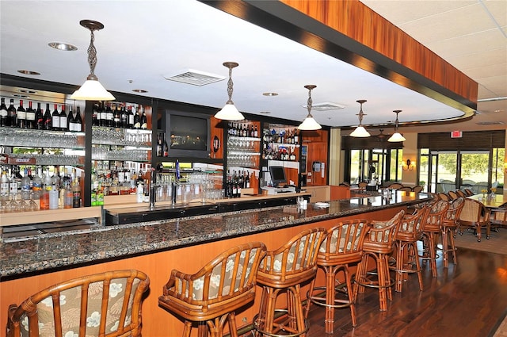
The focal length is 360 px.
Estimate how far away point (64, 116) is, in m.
4.621
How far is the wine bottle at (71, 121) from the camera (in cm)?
471.1
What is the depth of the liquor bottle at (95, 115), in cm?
489.1
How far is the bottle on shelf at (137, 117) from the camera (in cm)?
534.0
